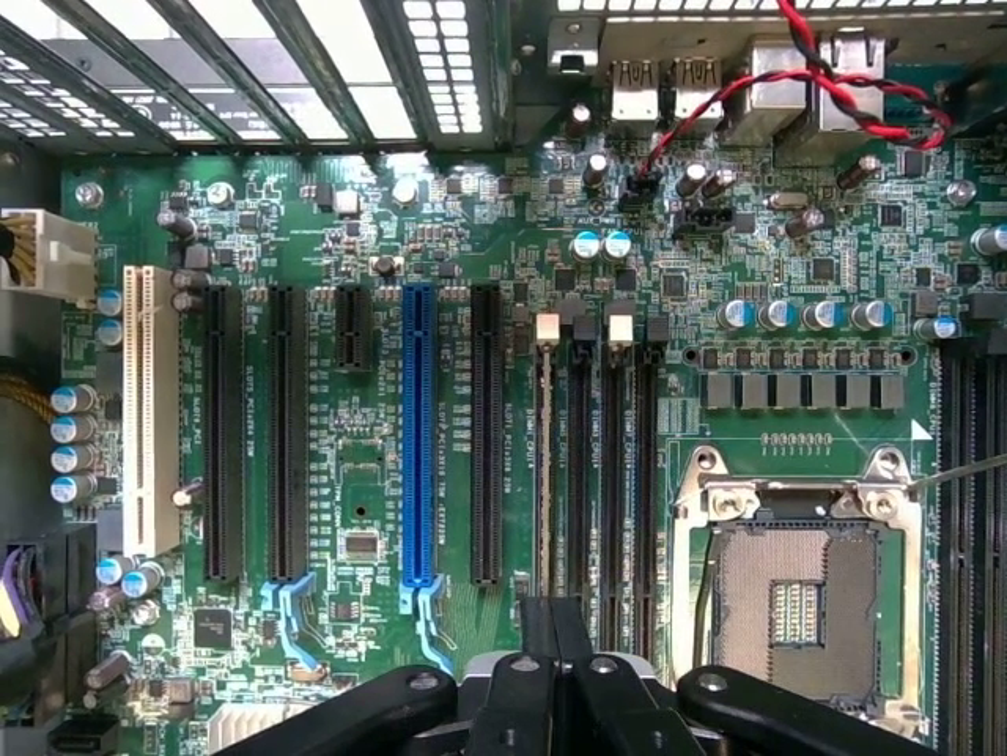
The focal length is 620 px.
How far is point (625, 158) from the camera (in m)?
0.191
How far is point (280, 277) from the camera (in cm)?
19.5
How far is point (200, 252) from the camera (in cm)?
19.2
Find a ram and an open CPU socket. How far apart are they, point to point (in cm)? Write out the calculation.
Ram: pixel (545, 459), depth ≈ 19.0 cm
Open CPU socket: pixel (787, 607), depth ≈ 19.0 cm
Difference in the image plane ≈ 8.8 cm
Depth difference = 19.0 - 19.0 = 0.0 cm
Distance = sqrt(difference in the image plane^2 + depth difference^2) = sqrt(8.8^2 + 0.0^2) = 8.8 cm
